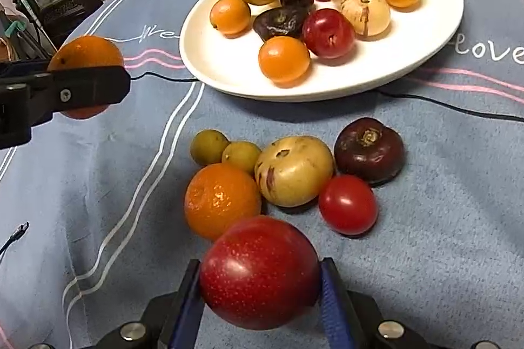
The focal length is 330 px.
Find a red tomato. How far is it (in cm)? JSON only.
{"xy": [347, 200], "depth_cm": 16.2}
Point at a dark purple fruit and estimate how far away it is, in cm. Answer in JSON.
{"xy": [368, 149], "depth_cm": 17.8}
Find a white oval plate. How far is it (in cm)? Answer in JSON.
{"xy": [224, 64], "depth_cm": 27.5}
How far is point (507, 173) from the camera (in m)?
0.156
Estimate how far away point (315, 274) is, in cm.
10.8
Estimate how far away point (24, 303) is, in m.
0.228
